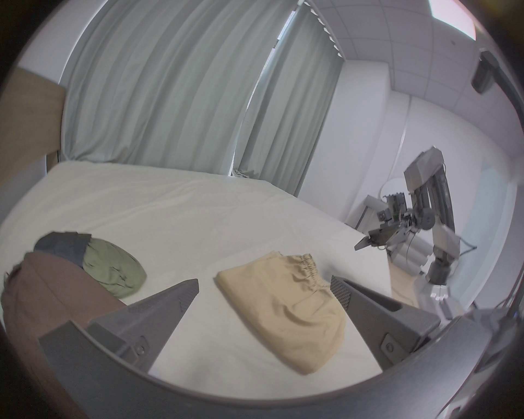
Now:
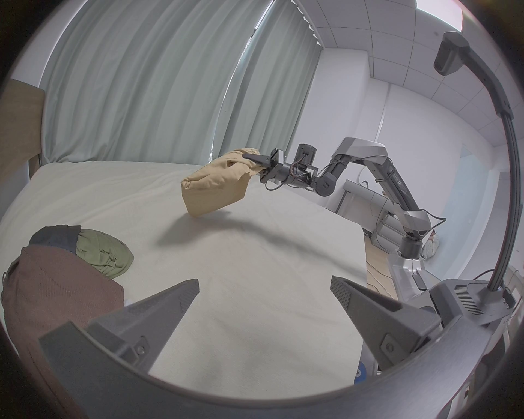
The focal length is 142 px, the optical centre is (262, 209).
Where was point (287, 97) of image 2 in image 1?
[309, 109]
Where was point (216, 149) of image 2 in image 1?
[238, 159]
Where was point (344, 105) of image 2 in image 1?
[366, 118]
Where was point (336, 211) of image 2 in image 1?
[356, 227]
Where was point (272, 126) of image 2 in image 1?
[294, 138]
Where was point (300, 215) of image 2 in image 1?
[323, 233]
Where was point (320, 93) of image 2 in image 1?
[342, 104]
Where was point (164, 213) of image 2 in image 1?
[183, 226]
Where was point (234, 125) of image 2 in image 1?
[256, 136]
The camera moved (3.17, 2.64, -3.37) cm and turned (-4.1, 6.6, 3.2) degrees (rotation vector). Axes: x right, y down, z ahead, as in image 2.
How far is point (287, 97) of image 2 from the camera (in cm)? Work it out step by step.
Match in image 1: (309, 109)
Lens distortion: too large to triangulate
Depth by eye ≈ 162.1 cm
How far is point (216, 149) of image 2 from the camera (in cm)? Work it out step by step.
Match in image 1: (238, 159)
Lens distortion: small
Without the rotation = (238, 159) rotated by (4.1, -6.6, -3.2) degrees = (217, 148)
Parallax in x = 217 - 216 = 1 px, too small to triangulate
Depth by eye ≈ 134.8 cm
